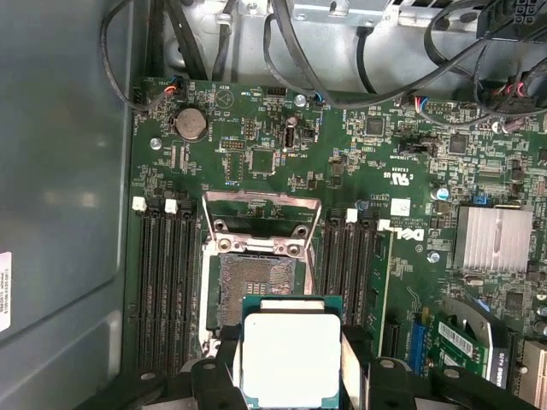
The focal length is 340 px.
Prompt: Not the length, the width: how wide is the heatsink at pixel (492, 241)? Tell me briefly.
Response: 1.8 inches

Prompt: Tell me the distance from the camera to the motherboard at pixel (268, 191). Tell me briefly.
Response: Estimated at 9.0 inches.

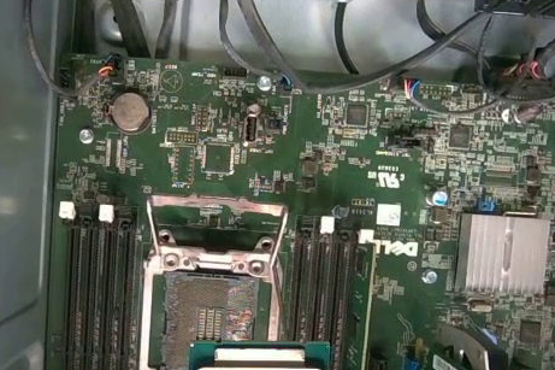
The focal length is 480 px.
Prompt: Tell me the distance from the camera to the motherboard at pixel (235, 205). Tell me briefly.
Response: Estimated at 10.3 inches.

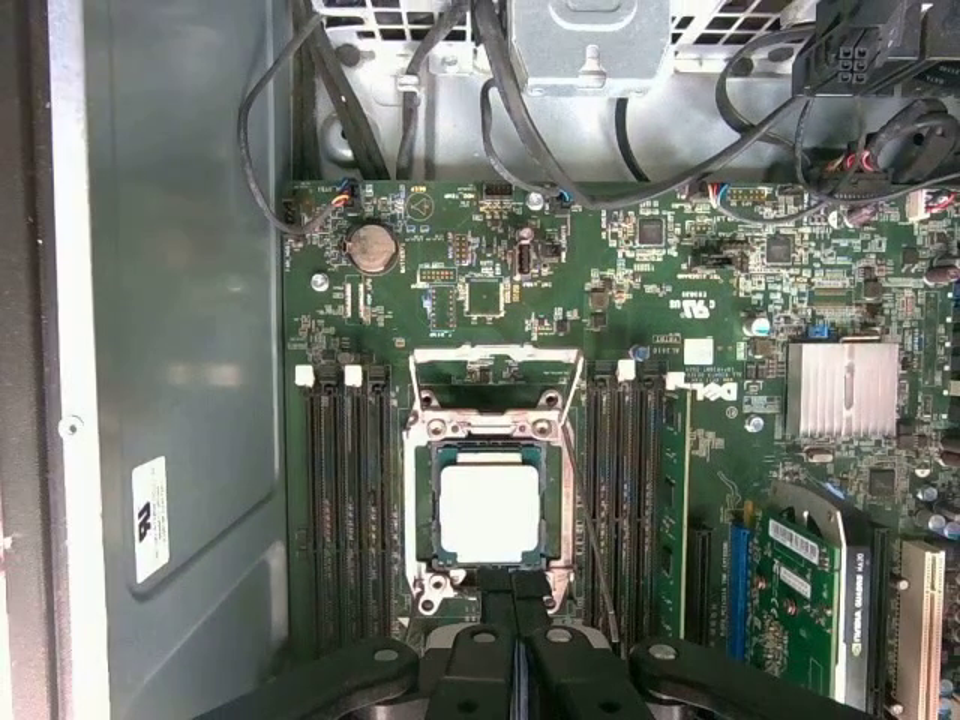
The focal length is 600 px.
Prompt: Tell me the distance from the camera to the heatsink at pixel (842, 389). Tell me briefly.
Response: Estimated at 10.3 inches.

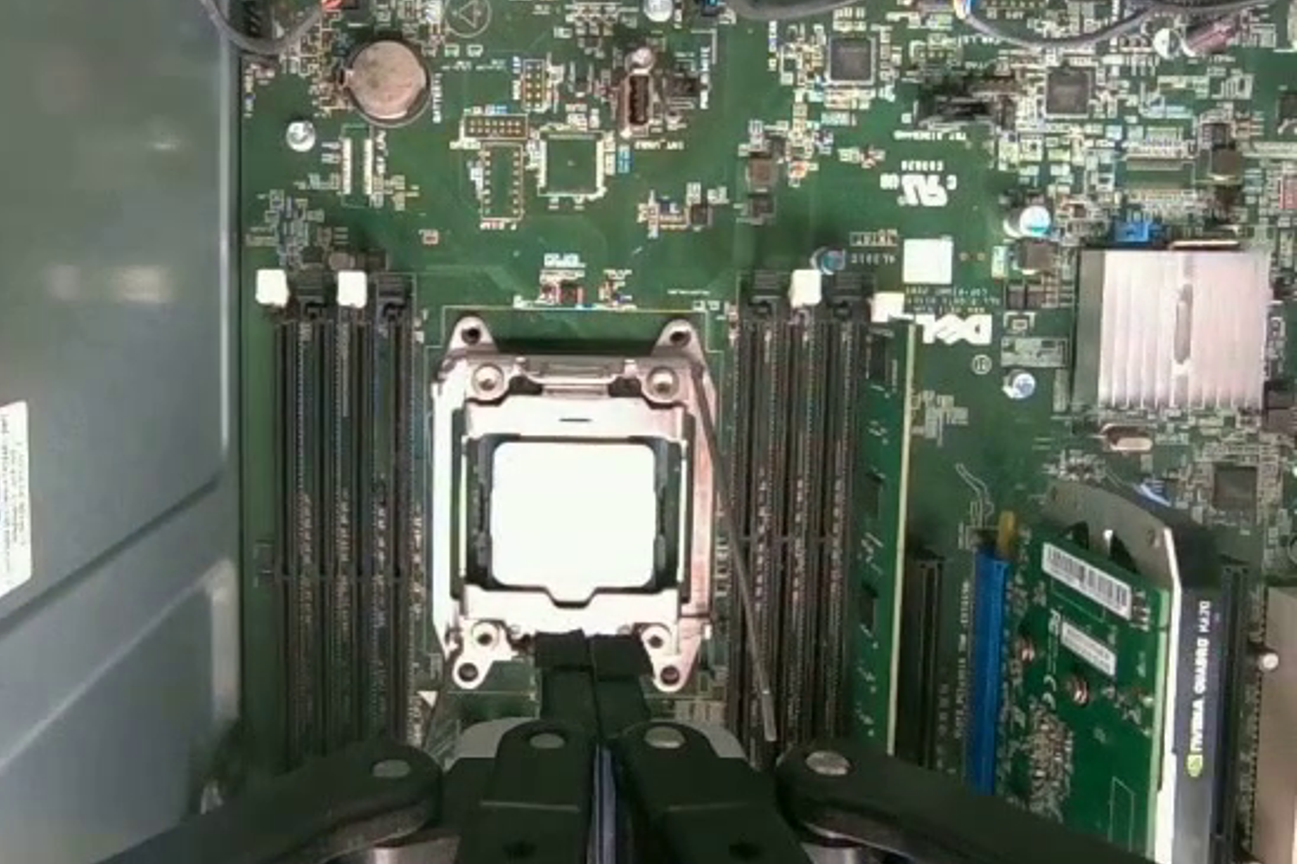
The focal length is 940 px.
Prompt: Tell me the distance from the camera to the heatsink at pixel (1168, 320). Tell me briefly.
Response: Estimated at 9.6 inches.

